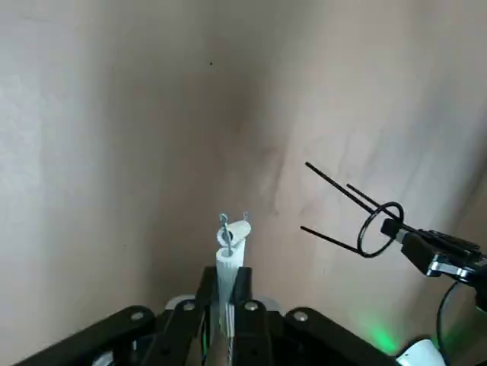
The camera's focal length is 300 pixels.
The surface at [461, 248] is 9 inches above the table.
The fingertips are 11 inches off the table.
